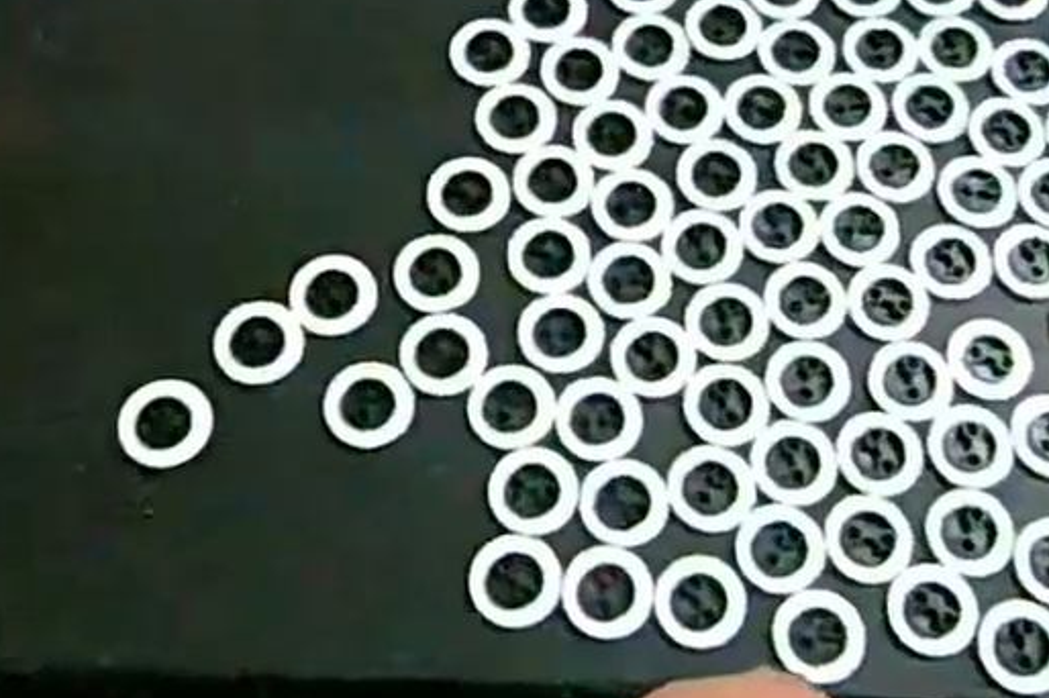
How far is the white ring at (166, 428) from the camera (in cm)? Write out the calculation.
Endpoints: (116, 423), (214, 423)
Actual size ≈ 3.1 cm
Apparent size = 214 − 116 = 98 px
Focal length ≈ 1300 px
Distance from the camera = focal length × actual size ÷ apparent size = 1300 × 3.1 ÷ 98 = 41.1 cm
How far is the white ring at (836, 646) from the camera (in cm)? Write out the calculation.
Endpoints: (818, 589), (818, 685)
Actual size ≈ 3.0 cm
Apparent size = 685 − 589 = 96 px
Distance from the camera = focal length × actual size ÷ apparent size = 1300 × 3.0 ÷ 96 = 40.6 cm
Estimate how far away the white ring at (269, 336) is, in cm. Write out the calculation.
Endpoints: (211, 343), (305, 343)
Actual size ≈ 3.1 cm
Apparent size = 305 − 211 = 94 px
Distance from the camera = focal length × actual size ÷ apparent size = 1300 × 3.1 ÷ 94 = 42.9 cm
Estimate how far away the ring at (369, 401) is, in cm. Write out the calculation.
Endpoints: (322, 406), (415, 406)
Actual size ≈ 3.1 cm
Apparent size = 415 − 322 = 93 px
Distance from the camera = focal length × actual size ÷ apparent size = 1300 × 3.1 ÷ 93 = 43.3 cm
